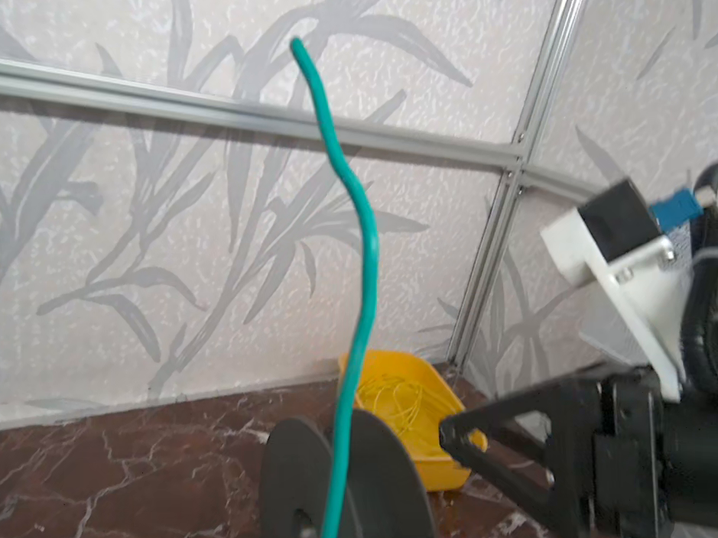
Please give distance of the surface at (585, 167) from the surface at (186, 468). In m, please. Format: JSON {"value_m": 0.744}
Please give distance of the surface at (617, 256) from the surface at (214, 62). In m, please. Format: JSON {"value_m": 0.531}
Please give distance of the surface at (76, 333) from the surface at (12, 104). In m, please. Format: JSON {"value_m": 0.270}
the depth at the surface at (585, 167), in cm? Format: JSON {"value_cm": 87.7}
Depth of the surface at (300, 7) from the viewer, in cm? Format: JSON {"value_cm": 65.6}
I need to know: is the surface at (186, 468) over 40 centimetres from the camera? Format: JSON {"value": true}
